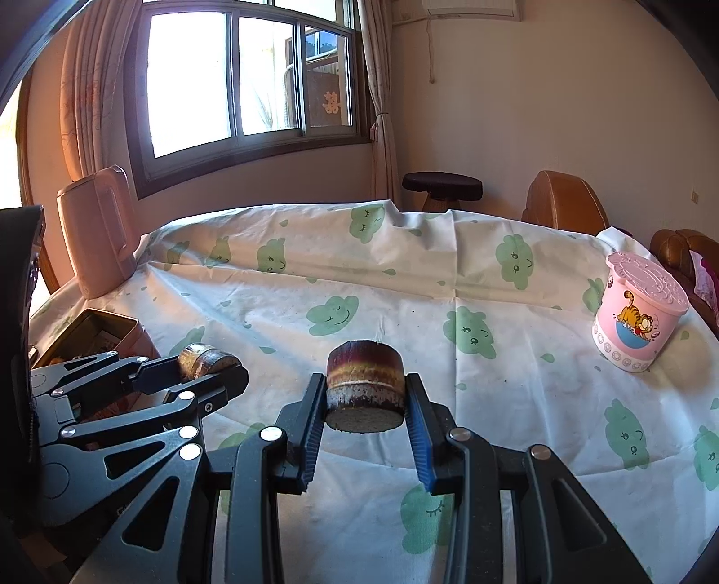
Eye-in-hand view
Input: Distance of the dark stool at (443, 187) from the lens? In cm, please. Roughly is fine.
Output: 168 centimetres
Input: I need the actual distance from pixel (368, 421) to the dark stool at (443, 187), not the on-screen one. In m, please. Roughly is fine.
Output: 1.88 metres
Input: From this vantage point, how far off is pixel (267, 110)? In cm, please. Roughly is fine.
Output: 126 centimetres
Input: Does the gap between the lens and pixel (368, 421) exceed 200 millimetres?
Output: no
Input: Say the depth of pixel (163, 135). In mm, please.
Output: 829 millimetres
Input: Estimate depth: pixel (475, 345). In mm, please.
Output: 208 millimetres
